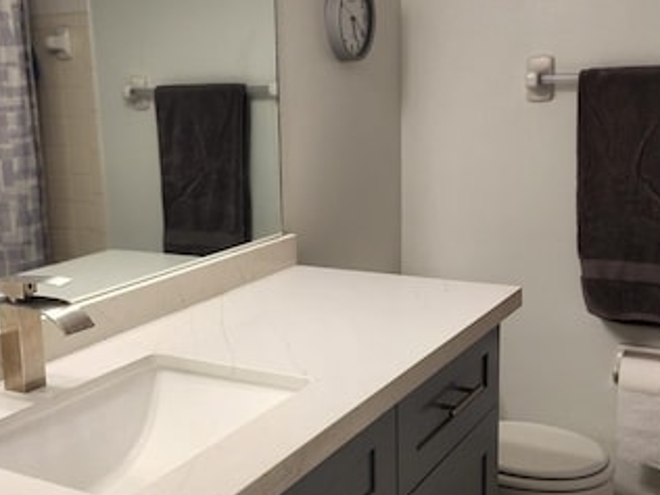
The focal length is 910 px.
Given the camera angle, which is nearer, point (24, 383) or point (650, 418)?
point (24, 383)

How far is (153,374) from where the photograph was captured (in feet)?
4.85

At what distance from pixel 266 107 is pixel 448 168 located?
2.46 feet

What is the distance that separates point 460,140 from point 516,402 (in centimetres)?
79

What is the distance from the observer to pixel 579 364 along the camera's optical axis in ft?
8.64

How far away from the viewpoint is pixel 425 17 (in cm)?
263

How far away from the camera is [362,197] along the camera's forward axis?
252 centimetres

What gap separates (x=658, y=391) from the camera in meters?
2.44

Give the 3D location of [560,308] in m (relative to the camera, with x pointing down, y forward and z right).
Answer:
(0.17, 2.62, 0.65)

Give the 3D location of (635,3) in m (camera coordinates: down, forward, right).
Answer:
(-0.63, 2.39, 0.78)

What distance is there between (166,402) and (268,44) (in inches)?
38.4

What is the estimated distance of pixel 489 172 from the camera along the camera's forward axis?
2.64m

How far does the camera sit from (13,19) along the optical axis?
1569 millimetres

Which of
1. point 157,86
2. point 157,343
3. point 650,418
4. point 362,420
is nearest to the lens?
point 362,420

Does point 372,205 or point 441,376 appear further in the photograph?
point 372,205

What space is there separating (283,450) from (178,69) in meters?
1.12

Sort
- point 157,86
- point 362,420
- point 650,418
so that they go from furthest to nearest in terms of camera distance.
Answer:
point 650,418 → point 157,86 → point 362,420

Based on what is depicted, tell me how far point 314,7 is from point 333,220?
544mm

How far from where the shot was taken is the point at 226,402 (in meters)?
1.41

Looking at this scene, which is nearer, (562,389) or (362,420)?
(362,420)

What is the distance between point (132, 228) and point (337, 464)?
0.80 m

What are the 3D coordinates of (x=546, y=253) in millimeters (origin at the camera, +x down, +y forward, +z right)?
(17, 2611, 603)

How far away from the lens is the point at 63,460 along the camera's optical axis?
50.5 inches
